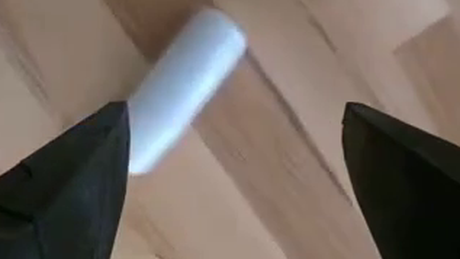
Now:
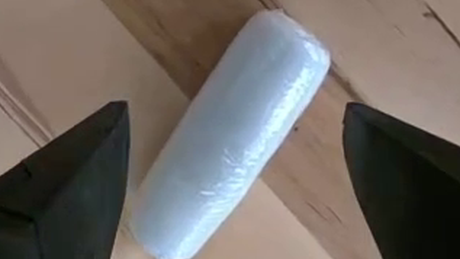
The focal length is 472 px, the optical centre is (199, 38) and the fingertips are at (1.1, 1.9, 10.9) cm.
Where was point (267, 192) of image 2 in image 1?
[197, 138]
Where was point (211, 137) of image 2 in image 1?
[163, 94]
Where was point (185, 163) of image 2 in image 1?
[145, 106]
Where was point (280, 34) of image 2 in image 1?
[217, 23]
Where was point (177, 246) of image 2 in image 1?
[139, 163]
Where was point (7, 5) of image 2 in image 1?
out of view
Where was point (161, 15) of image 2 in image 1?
[135, 4]
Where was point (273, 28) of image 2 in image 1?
[214, 21]
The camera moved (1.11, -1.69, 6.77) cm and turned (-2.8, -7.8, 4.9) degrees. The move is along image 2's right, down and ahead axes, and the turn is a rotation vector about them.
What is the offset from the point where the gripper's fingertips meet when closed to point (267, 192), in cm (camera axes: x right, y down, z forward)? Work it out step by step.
Same point in image 1: (197, 138)
Lens distortion: small
Without the rotation = (197, 138) rotated by (2.8, 7.8, -4.9) degrees = (269, 112)
Shift in y = 112 - 192 = -80 px
Pixels from centre = 112 - 38 = 74 px
Depth = (focal length · move down - pixels from centre · move ahead) / shift = (472 · (-1.69) - 74 · 6.77) / (-80) = (-797.68 - 500.98) / (-80) = -1298.66 / (-80) = 16.2 cm
Right of the camera = (x - centre x) · depth / focal length = (267 - 199) · 16.2 / 472 = 2.3 cm
Down from the camera = (y - centre y) · depth / focal length = (192 - 38) · 16.2 / 472 = 5.3 cm
Offset = (right, down, depth) - fingertips = (2.3, 5.3, 16.2) - (1.1, 1.9, 10.9) = (1.2, 3.4, 5.3) cm
If I closed now, would that point be between the fingertips? no
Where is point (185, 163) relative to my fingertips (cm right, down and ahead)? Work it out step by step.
Same point in image 1: (145, 106)
Lens distortion: small
Without the rotation = (145, 106) rotated by (2.8, 7.8, -4.9) degrees = (215, 84)
Shift in y = 84 - 163 = -79 px
Pixels from centre = 84 - 38 = 46 px
Depth = (focal length · move down - pixels from centre · move ahead) / shift = (472 · (-1.69) - 46 · 6.77) / (-79) = (-797.68 - 311.42) / (-79) = -1109.1 / (-79) = 14.0 cm
Right of the camera = (x - centre x) · depth / focal length = (185 - 199) · 14.0 / 472 = -0.4 cm
Down from the camera = (y - centre y) · depth / focal length = (163 - 38) · 14.0 / 472 = 3.7 cm
Offset = (right, down, depth) - fingertips = (-0.4, 3.7, 14.0) - (1.1, 1.9, 10.9) = (-1.5, 1.8, 3.1) cm
If I closed now, would that point be between the fingertips? no
